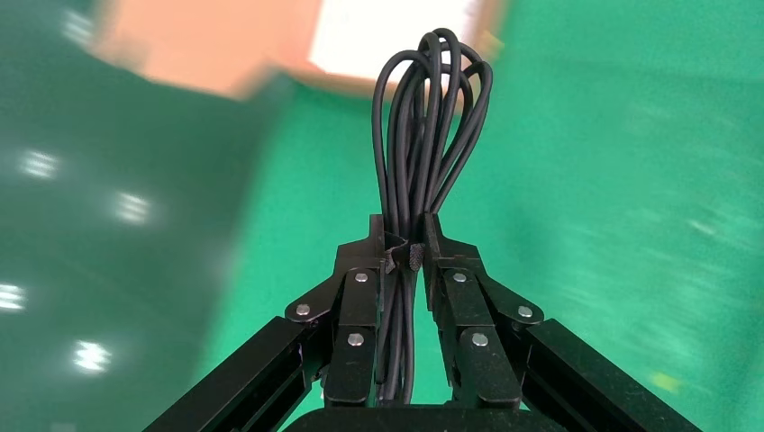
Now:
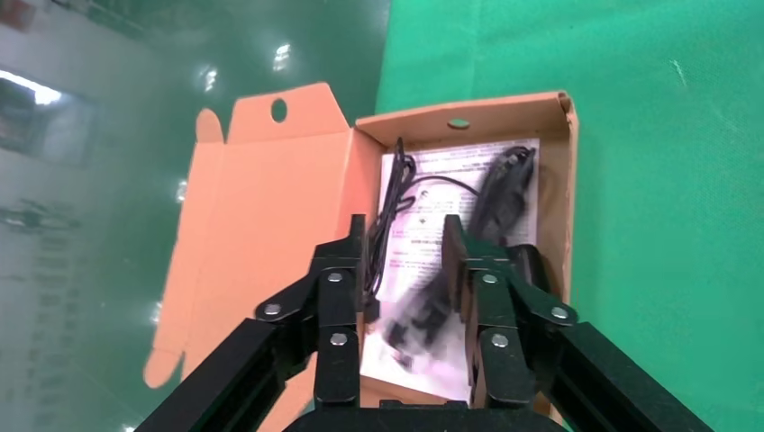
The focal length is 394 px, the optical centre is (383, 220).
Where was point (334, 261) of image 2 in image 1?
on the gripper
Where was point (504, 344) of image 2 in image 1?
on the gripper
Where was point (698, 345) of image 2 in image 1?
[587, 21]
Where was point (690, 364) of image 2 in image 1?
[578, 36]
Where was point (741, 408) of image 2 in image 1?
[601, 62]
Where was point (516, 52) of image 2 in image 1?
out of view
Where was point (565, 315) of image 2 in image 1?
on the gripper
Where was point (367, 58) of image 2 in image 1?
out of view
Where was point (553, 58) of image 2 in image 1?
out of view
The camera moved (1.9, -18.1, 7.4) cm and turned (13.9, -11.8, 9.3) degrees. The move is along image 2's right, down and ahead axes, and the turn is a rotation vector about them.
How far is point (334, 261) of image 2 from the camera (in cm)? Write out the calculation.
Match in image 1: it moves with the camera, so can't triangulate
Depth by eye ≈ 13.1 cm
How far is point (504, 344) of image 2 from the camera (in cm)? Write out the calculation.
Match in image 1: it moves with the camera, so can't triangulate
Depth by eye ≈ 9.2 cm
